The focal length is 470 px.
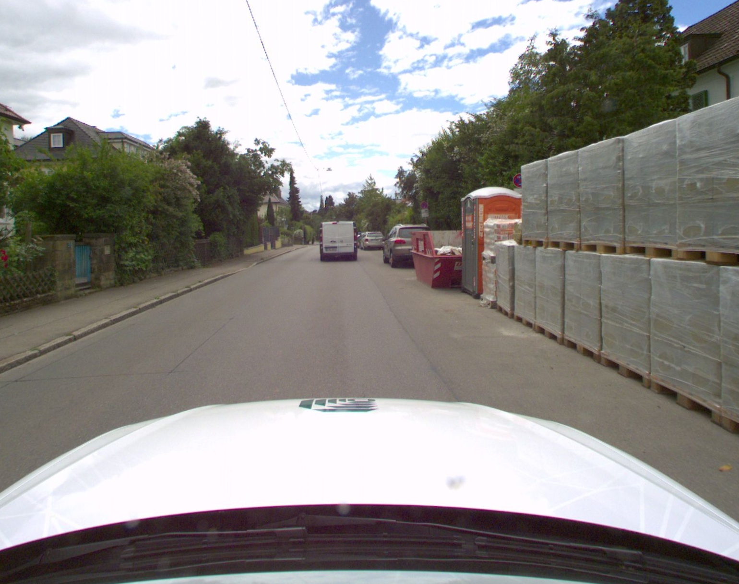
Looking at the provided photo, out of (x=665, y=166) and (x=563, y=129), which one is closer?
(x=665, y=166)

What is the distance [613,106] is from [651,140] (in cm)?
1143

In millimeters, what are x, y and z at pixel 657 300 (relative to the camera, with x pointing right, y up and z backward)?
(2595, -41, -4544)

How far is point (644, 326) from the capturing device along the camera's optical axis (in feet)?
15.6

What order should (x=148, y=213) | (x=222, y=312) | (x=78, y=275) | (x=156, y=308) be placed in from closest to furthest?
1. (x=222, y=312)
2. (x=156, y=308)
3. (x=78, y=275)
4. (x=148, y=213)

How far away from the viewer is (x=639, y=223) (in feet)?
15.4

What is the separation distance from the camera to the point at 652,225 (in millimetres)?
4568

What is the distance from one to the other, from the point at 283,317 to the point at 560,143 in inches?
368

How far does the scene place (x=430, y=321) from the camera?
768 cm

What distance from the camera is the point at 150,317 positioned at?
852 centimetres

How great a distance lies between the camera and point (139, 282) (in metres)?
13.2

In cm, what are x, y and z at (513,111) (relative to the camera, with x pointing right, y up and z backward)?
(496, 625, -1599)

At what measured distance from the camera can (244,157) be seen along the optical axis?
946 inches

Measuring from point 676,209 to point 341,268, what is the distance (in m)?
14.3

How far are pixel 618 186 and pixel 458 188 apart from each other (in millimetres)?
15650

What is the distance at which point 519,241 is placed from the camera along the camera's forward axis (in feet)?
24.7

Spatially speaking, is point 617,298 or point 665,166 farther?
point 617,298

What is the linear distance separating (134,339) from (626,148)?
6663 millimetres

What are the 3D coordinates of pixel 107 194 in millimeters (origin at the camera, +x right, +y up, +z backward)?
(-6710, 2424, -11137)

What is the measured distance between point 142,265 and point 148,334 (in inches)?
276

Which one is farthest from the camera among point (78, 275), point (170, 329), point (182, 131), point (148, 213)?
point (182, 131)

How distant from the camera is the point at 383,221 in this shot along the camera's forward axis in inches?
2230

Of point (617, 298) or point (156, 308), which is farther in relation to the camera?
point (156, 308)
